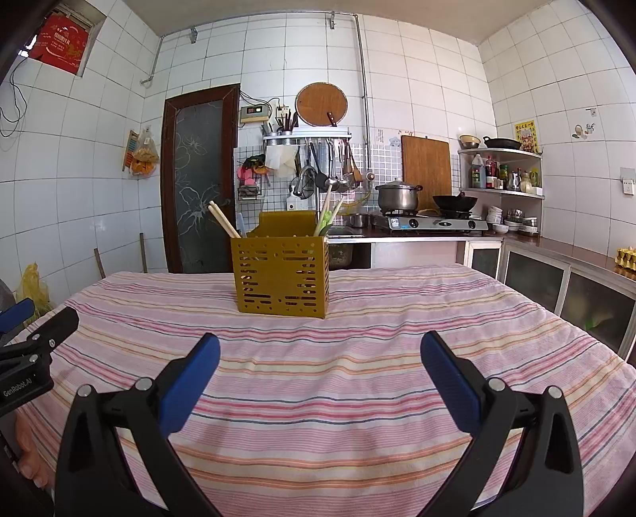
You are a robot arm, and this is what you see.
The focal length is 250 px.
Euclidean the chopsticks at (224, 220)–the utensil holder at (280, 275) = 0.12 meters
closest to lens, the point at (182, 131) or the utensil holder at (280, 275) = The utensil holder at (280, 275)
Euclidean the point at (463, 230)–the green utensil at (324, 221) = 1.21 meters
the point at (510, 268)-the green utensil at (324, 221) closer to camera = The green utensil at (324, 221)
estimated depth of the chopsticks at (224, 220) = 0.36 meters
farther from viewpoint the point at (463, 230) vs the point at (431, 145) = The point at (431, 145)
farther from lens, the point at (152, 137) or the point at (163, 295) = The point at (152, 137)
the point at (515, 198) camera range = 1.53 meters
